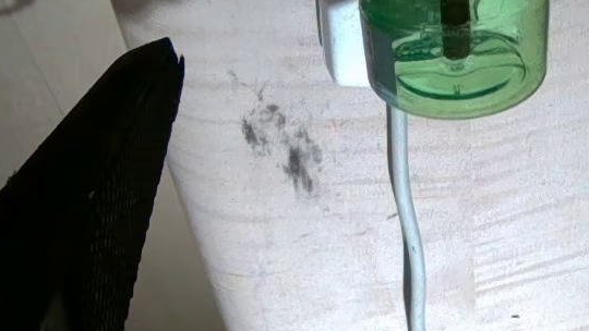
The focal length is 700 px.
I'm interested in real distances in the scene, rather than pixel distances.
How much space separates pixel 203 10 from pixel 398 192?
120 millimetres

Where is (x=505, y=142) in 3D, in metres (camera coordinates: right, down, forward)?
(0.096, -0.011, 0.312)

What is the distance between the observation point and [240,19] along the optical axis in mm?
272

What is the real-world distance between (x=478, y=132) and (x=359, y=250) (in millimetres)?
85

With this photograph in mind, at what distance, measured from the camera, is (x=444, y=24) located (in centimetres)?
14.9

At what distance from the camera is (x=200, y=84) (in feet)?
0.952

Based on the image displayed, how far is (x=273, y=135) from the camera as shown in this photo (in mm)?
308

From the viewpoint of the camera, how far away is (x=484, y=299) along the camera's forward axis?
14.62 inches

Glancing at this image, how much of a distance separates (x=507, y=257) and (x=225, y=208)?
14.5 cm

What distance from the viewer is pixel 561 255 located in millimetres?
357

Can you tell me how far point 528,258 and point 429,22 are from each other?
24.0 cm

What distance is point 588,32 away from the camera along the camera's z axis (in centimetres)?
26.8

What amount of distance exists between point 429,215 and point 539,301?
92 mm

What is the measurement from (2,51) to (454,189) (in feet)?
3.224

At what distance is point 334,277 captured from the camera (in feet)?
1.170

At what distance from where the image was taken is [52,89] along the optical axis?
1.182 m

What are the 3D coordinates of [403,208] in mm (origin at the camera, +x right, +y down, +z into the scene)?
(51, 20, 325)

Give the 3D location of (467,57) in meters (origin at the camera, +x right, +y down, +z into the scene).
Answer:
(0.038, -0.024, 0.151)

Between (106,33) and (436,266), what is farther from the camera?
(106,33)
